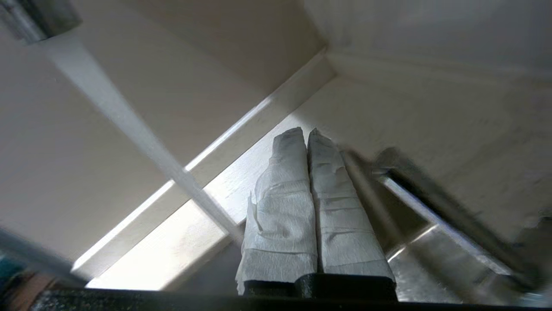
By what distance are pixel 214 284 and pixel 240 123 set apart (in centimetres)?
24.8

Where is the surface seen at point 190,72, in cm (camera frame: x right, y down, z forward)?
(-13.2, -12.7, 42.3)

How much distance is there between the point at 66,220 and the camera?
0.462m

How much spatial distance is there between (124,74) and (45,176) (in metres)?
0.207

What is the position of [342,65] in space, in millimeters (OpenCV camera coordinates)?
(105, -146, 447)

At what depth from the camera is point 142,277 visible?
401 mm

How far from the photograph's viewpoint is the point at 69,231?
46.9 centimetres

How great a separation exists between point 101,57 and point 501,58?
455 millimetres

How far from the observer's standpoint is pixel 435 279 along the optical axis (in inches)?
14.28

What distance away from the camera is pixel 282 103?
1.562 ft

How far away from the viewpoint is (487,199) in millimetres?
195

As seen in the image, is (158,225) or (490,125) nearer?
(490,125)

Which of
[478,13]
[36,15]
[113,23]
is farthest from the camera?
[113,23]

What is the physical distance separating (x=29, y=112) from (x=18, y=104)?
0.016 m

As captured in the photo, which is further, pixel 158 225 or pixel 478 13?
pixel 158 225

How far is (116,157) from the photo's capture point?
1.459 feet

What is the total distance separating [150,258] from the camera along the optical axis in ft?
1.403
